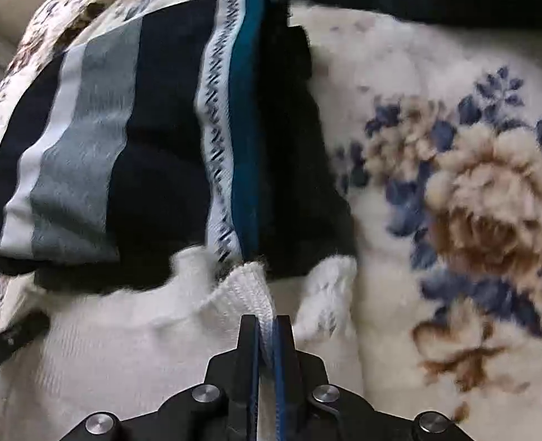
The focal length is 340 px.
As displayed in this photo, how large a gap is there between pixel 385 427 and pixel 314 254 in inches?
5.83

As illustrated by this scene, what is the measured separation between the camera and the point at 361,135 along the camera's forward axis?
0.244 m

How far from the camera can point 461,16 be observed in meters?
0.225

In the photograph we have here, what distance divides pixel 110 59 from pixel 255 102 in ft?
0.483

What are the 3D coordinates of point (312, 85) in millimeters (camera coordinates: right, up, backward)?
(35, 115, -276)

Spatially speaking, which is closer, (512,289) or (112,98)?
(512,289)

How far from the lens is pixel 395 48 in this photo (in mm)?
252

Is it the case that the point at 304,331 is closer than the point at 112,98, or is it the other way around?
the point at 304,331

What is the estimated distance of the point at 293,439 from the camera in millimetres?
65

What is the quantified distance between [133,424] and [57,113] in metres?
0.283

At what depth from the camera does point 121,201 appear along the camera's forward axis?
216 millimetres

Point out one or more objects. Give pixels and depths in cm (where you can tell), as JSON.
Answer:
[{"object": "floral blanket", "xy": [518, 220], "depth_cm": 18.0}, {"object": "white knit garment", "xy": [111, 359]}]

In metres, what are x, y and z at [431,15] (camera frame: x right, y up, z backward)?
(0.140, 0.180, -0.238)

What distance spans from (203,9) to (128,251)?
0.644 feet

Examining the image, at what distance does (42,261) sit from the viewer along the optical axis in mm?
219

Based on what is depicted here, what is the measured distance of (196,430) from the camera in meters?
0.067

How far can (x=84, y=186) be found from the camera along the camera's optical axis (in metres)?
0.217
